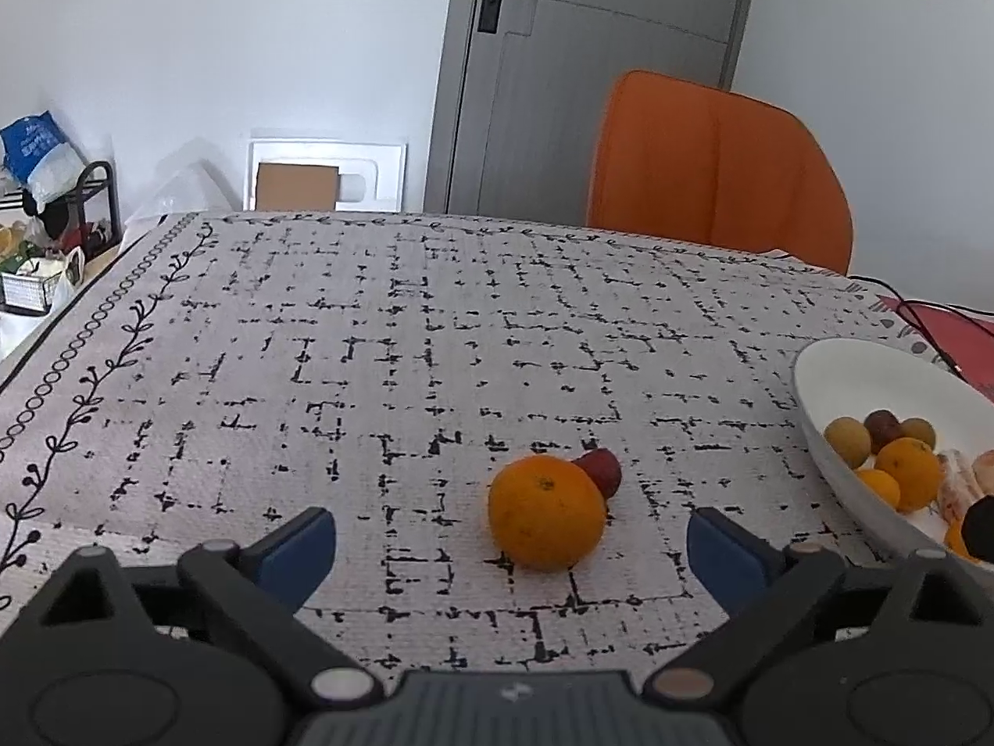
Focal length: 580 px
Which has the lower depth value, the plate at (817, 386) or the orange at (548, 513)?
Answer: The nearer one is the orange.
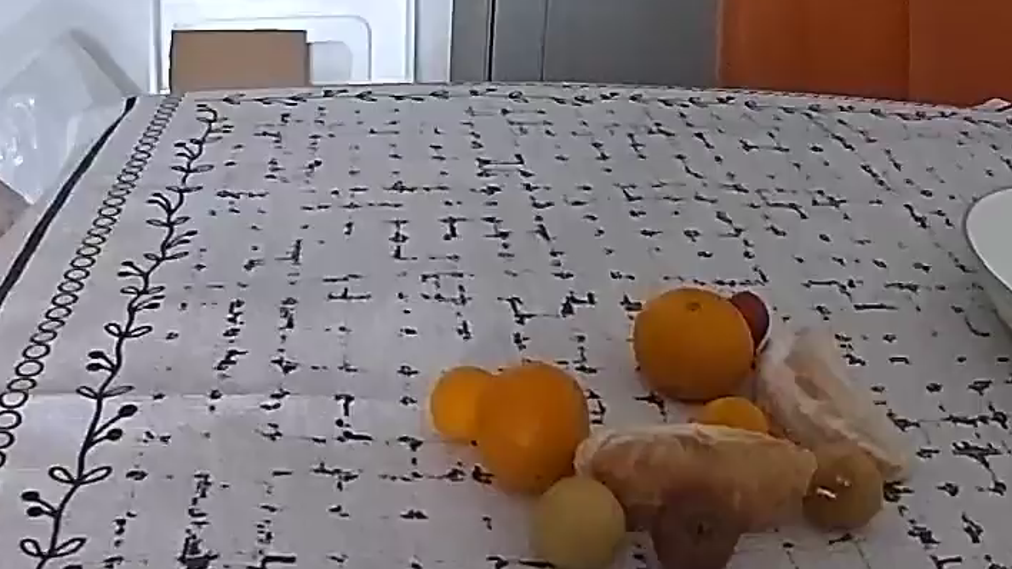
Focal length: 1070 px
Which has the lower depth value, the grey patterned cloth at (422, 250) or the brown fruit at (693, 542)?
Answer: The nearer one is the brown fruit.
